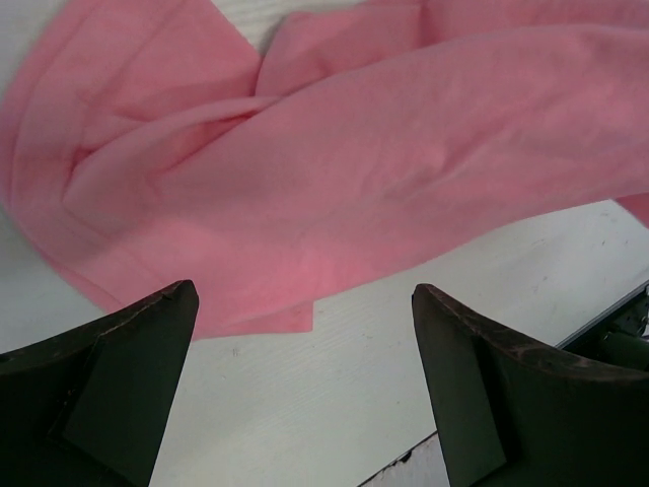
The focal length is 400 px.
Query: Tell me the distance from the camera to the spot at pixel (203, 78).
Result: In this image, the depth of the spot at pixel (203, 78) is roughly 20.7 cm.
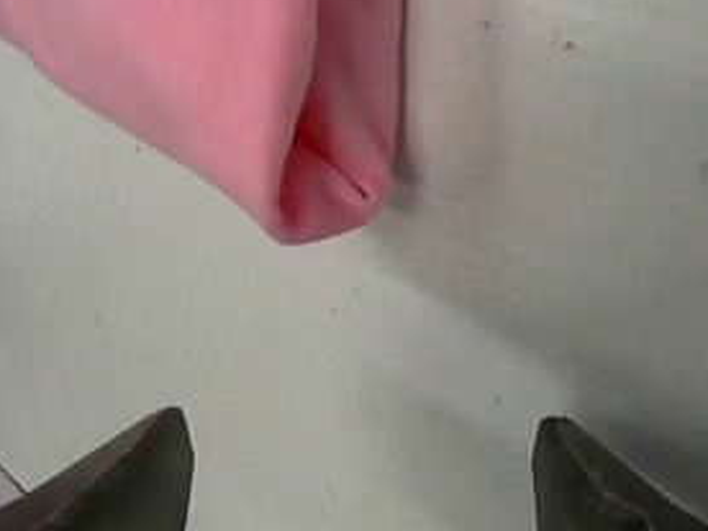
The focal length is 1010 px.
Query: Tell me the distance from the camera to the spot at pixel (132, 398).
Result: In this image, the depth of the spot at pixel (132, 398) is roughly 28.7 cm.
